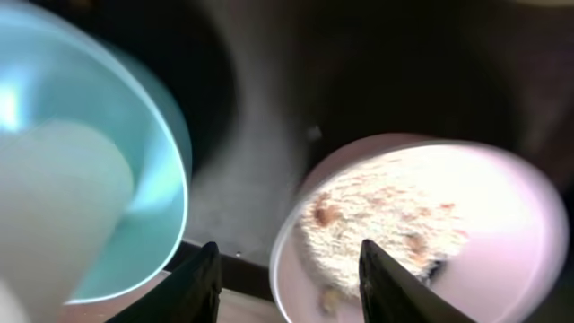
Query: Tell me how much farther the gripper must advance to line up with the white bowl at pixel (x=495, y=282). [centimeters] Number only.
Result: 3.4
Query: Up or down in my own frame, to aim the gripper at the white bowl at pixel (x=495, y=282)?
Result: down
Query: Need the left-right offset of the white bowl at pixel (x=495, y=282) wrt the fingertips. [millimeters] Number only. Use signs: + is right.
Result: +104
